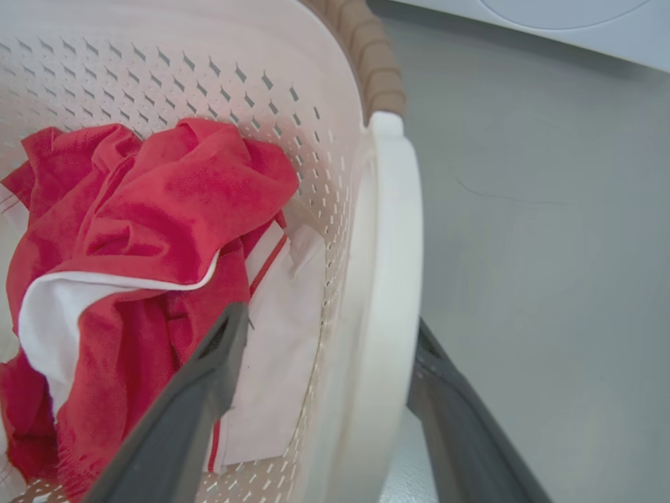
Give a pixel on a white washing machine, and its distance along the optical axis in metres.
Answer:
[565, 24], 0.247 metres

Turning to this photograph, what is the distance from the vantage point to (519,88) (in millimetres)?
253

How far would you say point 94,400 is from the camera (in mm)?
115

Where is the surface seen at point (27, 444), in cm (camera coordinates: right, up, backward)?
(-13.8, -8.6, -13.7)

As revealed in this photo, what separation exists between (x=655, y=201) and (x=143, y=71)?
0.971 feet

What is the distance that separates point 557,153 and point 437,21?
0.130 metres

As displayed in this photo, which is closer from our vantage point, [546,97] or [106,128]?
[106,128]

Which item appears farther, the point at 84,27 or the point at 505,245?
the point at 505,245

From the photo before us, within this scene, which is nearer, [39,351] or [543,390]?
[39,351]

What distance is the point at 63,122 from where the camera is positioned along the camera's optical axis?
0.177 meters

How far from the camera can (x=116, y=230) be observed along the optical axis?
4.96 inches

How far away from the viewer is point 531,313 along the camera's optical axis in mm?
221

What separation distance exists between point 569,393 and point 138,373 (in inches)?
9.11

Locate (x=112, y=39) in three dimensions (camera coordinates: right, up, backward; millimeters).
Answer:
(-92, 88, -142)

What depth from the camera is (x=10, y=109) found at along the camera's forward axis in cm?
16.9

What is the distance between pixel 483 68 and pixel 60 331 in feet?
0.964

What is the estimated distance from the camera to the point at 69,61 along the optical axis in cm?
15.1

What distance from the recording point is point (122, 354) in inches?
4.84
